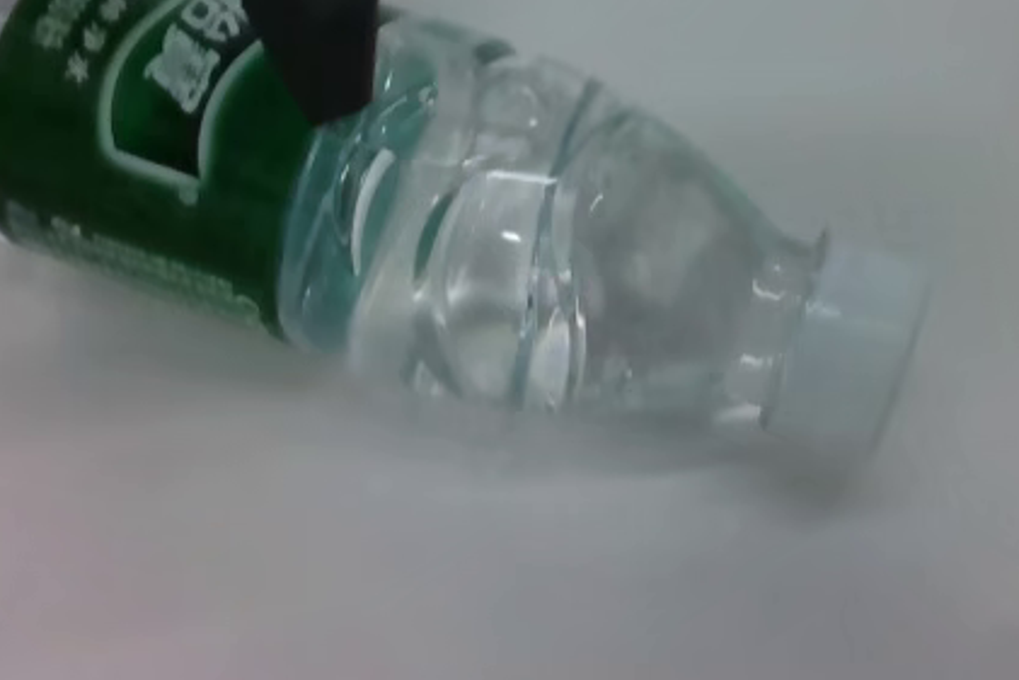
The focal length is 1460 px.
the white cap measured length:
34mm
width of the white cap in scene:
17mm
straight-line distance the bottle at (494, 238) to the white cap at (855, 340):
57mm
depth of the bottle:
223mm
